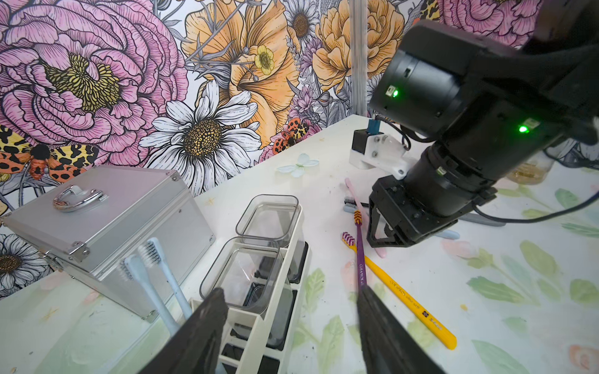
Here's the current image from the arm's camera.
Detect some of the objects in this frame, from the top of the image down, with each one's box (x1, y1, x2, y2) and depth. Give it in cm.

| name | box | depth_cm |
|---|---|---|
| silver metal box | [3, 166, 214, 320] | 26.7 |
| clear plastic bin | [236, 194, 306, 282] | 32.0 |
| white organizer rack | [218, 209, 311, 374] | 17.8 |
| yellow toothbrush | [342, 232, 457, 350] | 23.2 |

